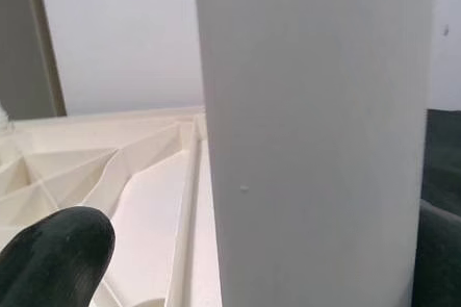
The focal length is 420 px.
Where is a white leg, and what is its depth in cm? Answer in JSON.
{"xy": [315, 23], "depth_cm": 5.3}
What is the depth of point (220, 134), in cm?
6.3
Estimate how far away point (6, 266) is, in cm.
6.8
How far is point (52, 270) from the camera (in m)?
0.071
